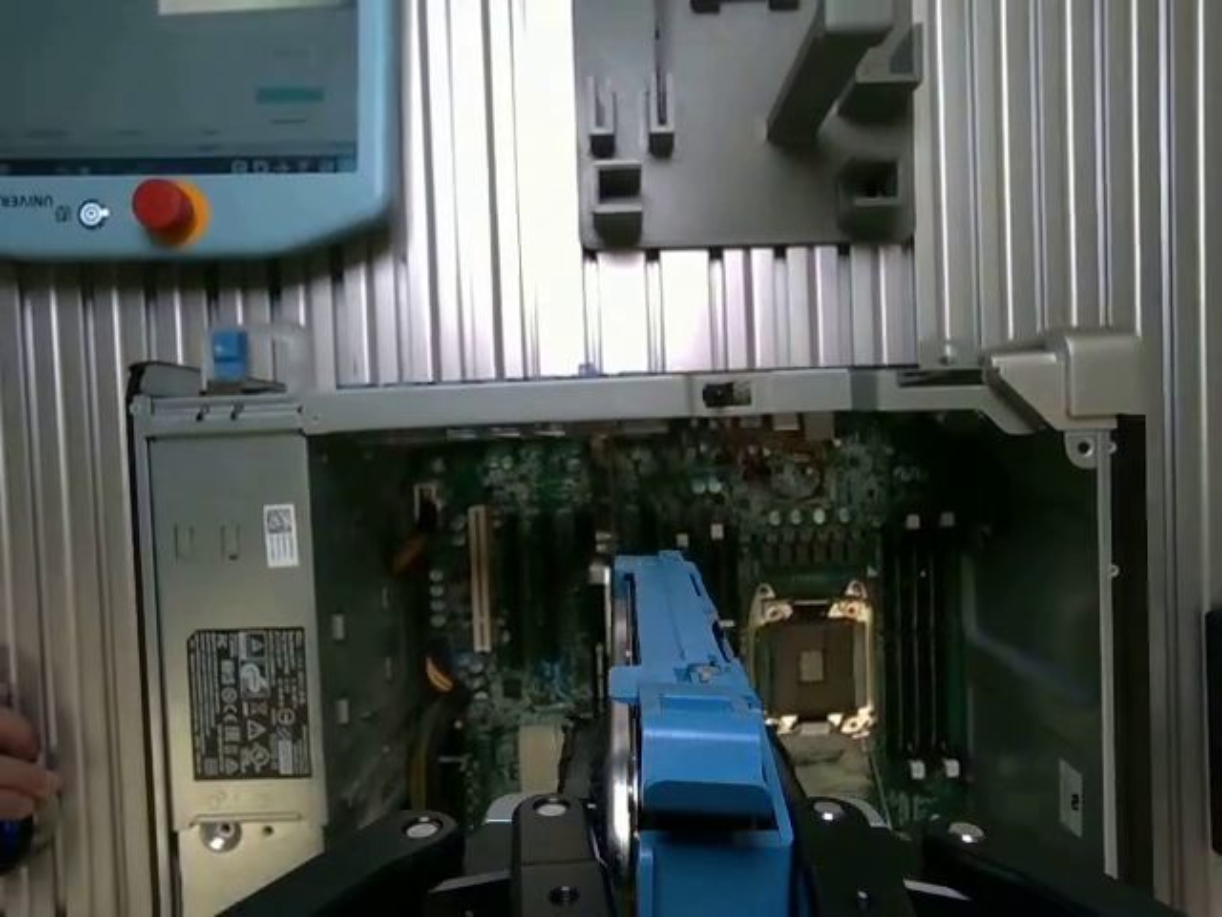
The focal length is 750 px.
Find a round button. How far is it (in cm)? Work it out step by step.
Position in the image: (163, 209)
Edge pixels: (163, 180), (163, 234)
Size in the image = 234 − 180 = 54 px
Physical size ≈ 3.0 cm
Depth = focal length × physical size ÷ size in the image = 750 × 3.0 ÷ 54 = 41.7 cm
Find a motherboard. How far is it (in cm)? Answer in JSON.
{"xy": [821, 530], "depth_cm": 45.2}
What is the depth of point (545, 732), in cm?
45.7
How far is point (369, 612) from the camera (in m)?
0.375
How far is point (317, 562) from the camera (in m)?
0.315
